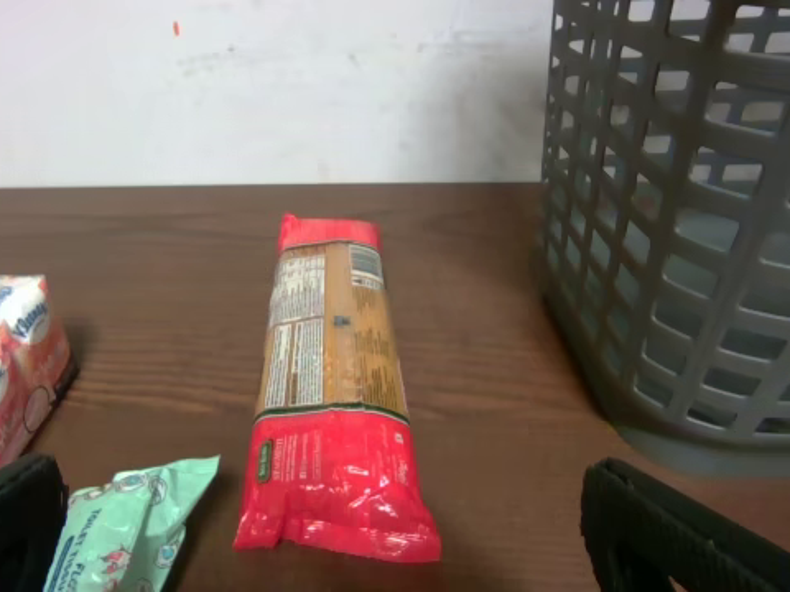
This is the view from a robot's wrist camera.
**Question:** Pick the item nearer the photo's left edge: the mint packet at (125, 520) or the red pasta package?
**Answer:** the mint packet

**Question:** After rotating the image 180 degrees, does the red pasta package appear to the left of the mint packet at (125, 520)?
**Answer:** yes

